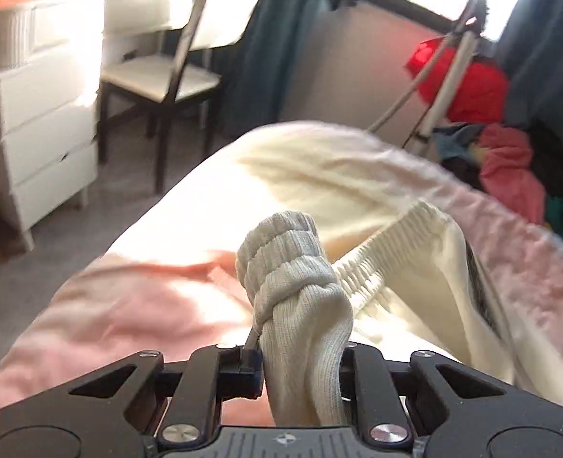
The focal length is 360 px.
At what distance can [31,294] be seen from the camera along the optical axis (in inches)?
35.06

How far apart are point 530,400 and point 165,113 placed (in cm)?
126.2

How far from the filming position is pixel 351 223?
1.309 ft

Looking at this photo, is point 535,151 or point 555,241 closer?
point 555,241

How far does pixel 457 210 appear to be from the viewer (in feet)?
1.61

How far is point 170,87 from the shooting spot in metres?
1.09

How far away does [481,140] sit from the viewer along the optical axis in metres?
1.21

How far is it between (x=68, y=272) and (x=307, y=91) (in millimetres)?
1367

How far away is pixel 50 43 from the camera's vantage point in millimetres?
719

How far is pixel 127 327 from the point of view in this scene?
0.824ft

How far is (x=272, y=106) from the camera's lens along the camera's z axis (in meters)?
1.67

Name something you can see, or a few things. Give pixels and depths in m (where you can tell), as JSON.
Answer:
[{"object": "white chair", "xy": [207, 37], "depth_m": 1.074}, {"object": "ribbed hem", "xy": [393, 242]}, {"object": "stand", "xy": [451, 81], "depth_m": 0.956}]

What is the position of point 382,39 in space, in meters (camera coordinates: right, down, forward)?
(0.457, -0.879, 1.421)

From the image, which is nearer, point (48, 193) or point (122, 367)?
point (122, 367)

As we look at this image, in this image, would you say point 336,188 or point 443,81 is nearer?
point 336,188

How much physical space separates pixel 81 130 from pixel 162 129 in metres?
0.30

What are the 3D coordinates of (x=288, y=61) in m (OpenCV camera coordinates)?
(0.030, -0.795, 1.549)

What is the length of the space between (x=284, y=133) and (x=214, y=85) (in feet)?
3.08
